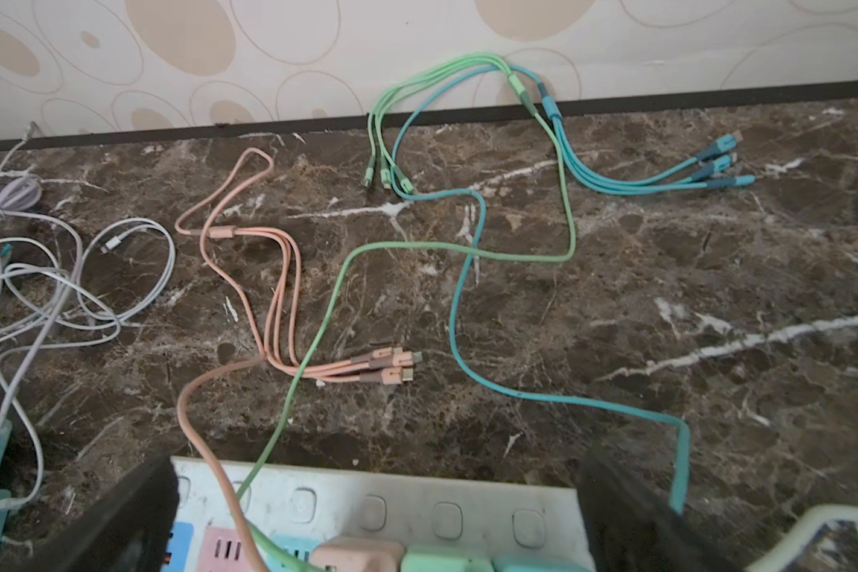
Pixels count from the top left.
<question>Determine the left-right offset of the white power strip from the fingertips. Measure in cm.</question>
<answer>Right 6.6 cm.</answer>
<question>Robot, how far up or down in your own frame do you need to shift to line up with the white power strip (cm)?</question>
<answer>Down 13.0 cm.</answer>
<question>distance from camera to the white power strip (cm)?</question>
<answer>21.3 cm.</answer>
